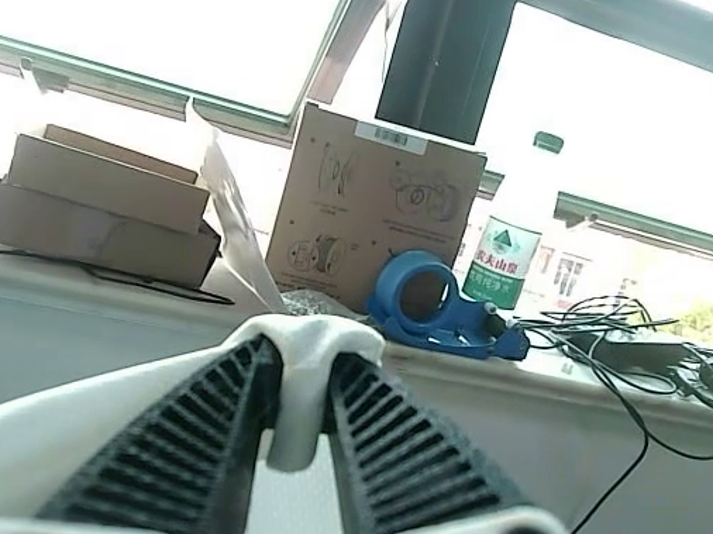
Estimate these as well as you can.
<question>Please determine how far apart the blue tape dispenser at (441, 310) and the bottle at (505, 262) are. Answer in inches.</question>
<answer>3.5 inches</answer>
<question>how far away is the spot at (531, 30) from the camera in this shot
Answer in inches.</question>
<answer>33.0 inches</answer>
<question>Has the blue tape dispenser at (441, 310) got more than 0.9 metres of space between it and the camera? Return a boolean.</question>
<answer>false</answer>
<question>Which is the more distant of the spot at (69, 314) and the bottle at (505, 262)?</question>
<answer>the bottle at (505, 262)</answer>
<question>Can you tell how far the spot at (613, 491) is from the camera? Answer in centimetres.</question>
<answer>68.0 centimetres</answer>
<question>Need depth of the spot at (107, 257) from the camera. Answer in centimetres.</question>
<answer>53.7 centimetres</answer>
